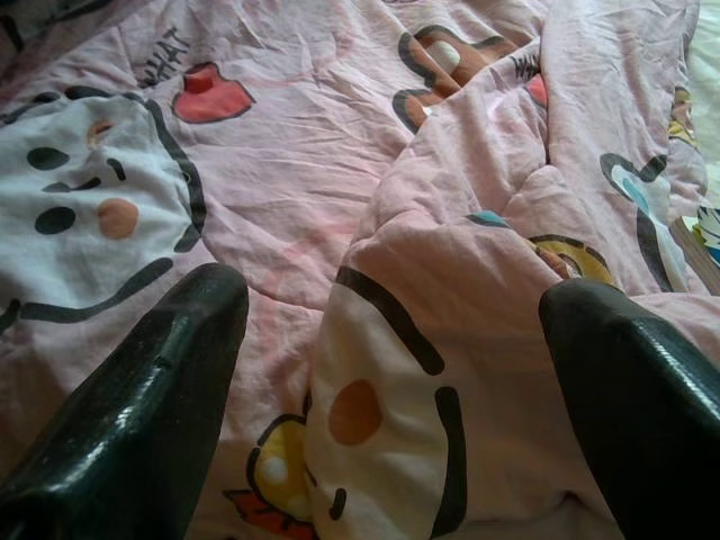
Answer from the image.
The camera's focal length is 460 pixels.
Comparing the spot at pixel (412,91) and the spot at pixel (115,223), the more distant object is the spot at pixel (412,91).
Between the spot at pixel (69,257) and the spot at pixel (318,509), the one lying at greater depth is the spot at pixel (69,257).
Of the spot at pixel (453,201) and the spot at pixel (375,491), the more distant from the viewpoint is the spot at pixel (453,201).
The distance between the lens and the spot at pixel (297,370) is 23.7 cm.
